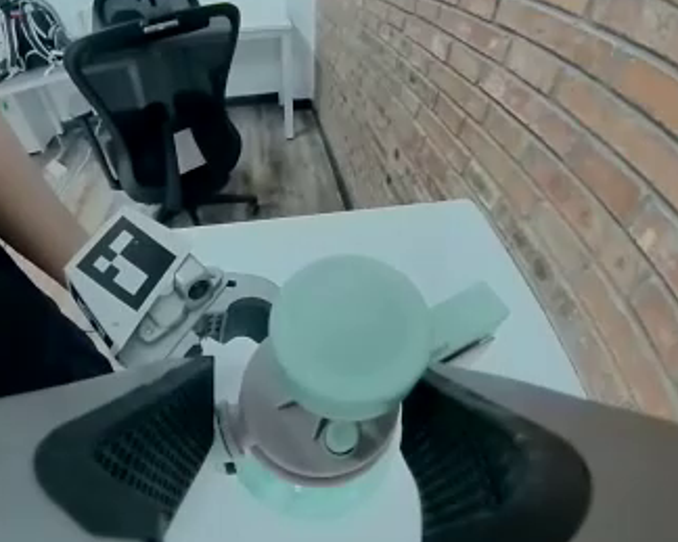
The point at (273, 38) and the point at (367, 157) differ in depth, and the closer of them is the point at (367, 157).
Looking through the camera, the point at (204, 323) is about 21.9 cm away.
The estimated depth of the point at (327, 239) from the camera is 50.8 cm.
